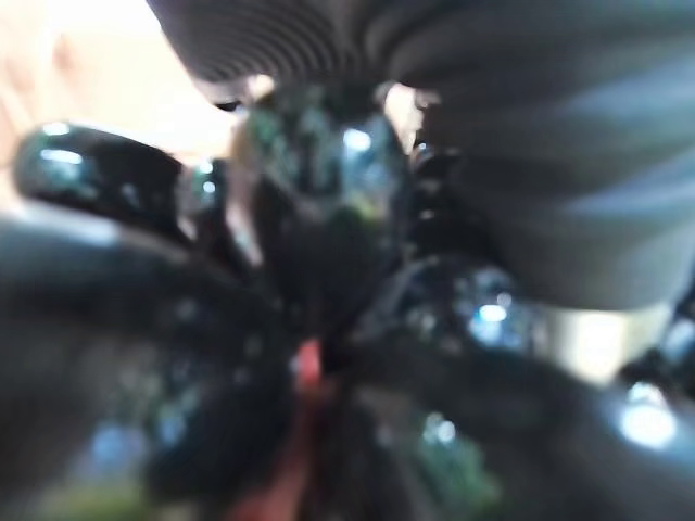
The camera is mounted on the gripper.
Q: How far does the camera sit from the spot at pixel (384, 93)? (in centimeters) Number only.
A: 6.4
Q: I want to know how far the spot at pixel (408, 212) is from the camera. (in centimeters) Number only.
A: 6.7
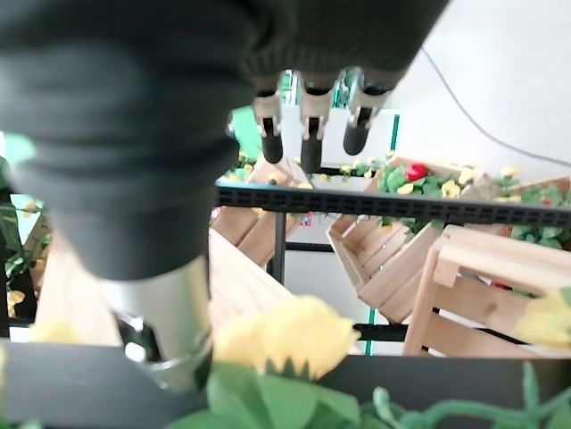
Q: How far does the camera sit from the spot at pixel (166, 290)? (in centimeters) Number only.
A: 6.3
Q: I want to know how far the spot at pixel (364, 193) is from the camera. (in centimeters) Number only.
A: 48.2
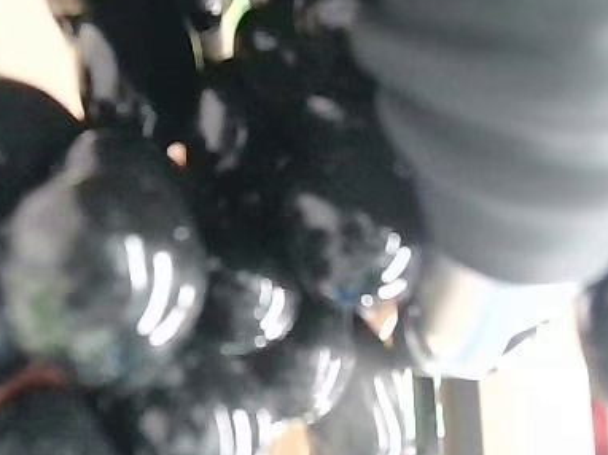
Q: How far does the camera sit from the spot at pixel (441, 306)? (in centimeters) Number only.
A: 7.9
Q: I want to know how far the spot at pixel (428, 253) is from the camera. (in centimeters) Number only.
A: 7.4
